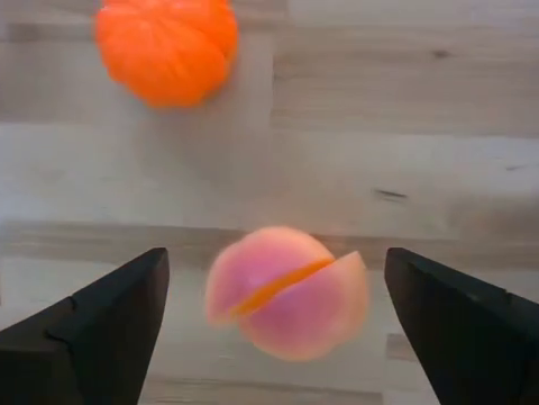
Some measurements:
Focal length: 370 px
the pink peach at pixel (x=288, y=294) from gripper fingertips = 4.3 centimeters
required lateral move for the orange at pixel (x=167, y=48) = left
EE vertical move in image to aim at the orange at pixel (x=167, y=48) = up
the orange at pixel (x=167, y=48) depth value = 12.2 centimeters
